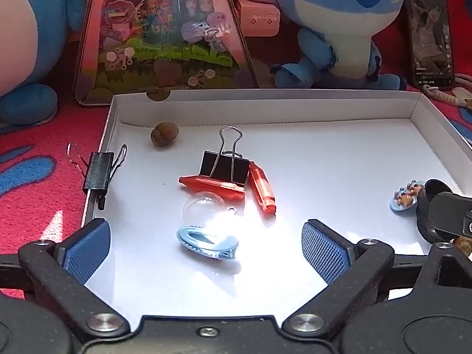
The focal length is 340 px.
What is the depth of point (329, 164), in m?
0.26
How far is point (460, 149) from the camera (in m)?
0.24
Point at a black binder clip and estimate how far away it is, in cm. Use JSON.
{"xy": [101, 168], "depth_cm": 20.4}
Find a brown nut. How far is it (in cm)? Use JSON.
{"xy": [165, 133], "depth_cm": 26.7}
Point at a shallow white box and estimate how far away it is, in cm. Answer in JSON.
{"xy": [333, 154], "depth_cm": 27.2}
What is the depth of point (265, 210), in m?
0.22
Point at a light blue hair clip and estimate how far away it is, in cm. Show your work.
Pixel: (203, 243)
Opposite edges: (177, 234), (235, 251)
Span in the image = sqrt((235 - 177)^2 + (251 - 234)^2) = 60 px
True span ≈ 3.6 cm
Distance from the camera = focal length * true span / span in the image = 340 * 3.6 / 60 = 20.4 cm
